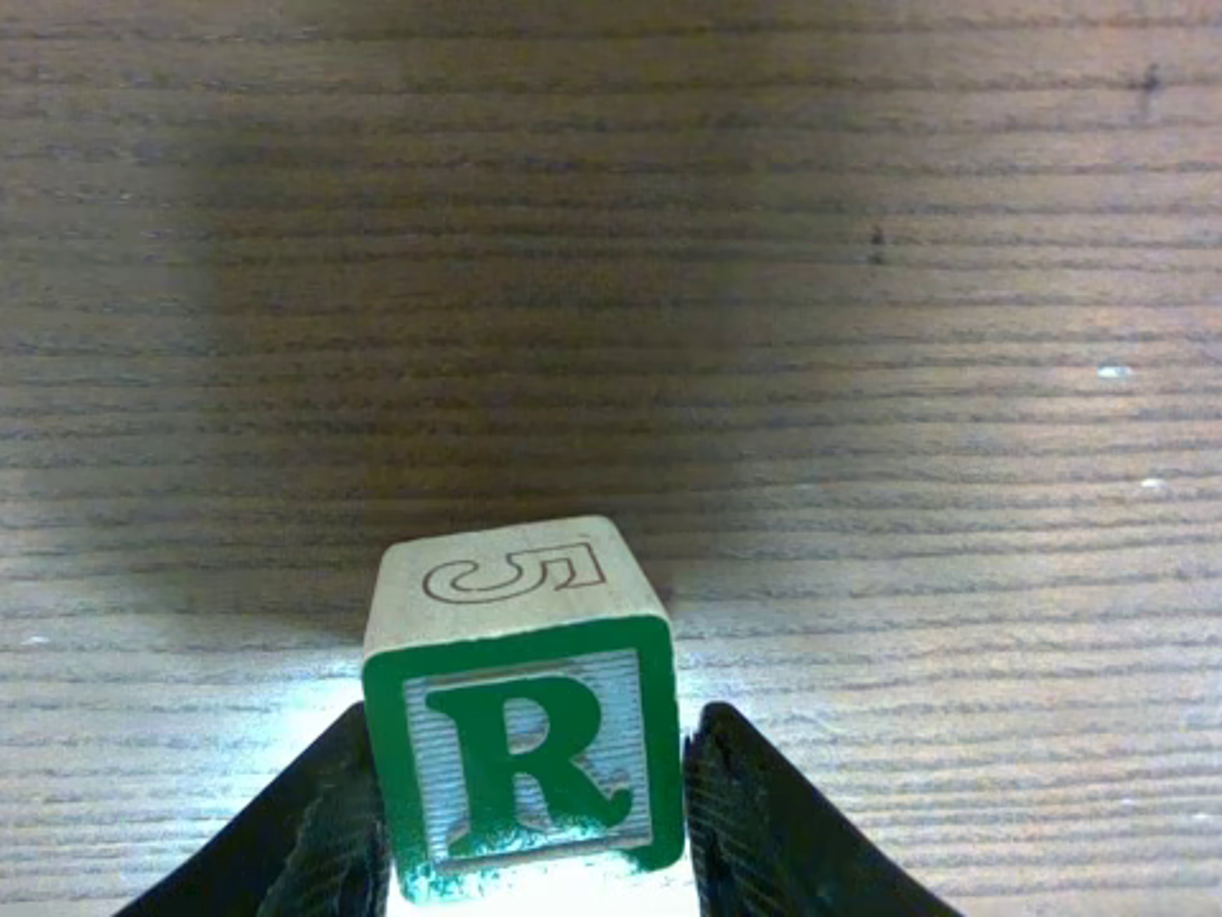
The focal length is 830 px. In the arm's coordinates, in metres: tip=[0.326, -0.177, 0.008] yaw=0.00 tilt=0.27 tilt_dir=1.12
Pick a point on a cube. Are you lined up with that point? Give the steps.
Cube: pixel (518, 648)
Spot straight below the gripper: (525, 751)
Offset right in the image ≈ -0.002 m
Offset up in the image ≈ 0.019 m
Image right, in the arm's axes = (cos(yaw), sin(yaw)) = (cos(0.00), sin(0.00)) = (1.000, 0.000)
Image up, in the arm's axes = (-sin(yaw), cos(yaw)) = (0.000, 1.000)
Move = offset right × image right + offset up × image up = -0.002 × (1.000, 0.000) + 0.019 × (0.000, 1.000) = (-0.002, 0.019) m
New position = tip + move = (0.326, -0.177) + (-0.002, 0.019) = (0.324, -0.158) m
Distance to move = √((-0.002)² + 0.019²) = 0.019 m
Lined up (within 0.02 m)? 0.019 < 0.02, so yes
